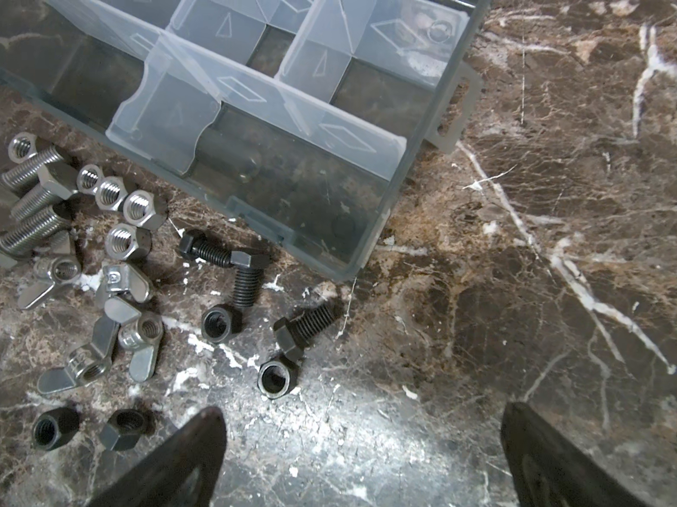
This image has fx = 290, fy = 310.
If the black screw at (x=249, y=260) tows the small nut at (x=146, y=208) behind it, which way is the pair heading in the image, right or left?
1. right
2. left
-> 1. right
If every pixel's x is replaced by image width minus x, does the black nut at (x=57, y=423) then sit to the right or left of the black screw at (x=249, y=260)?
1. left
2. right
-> 2. right
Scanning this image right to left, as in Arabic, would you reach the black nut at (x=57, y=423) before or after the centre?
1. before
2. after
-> 2. after
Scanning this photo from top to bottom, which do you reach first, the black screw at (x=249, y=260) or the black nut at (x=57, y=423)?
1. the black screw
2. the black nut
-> 1. the black screw
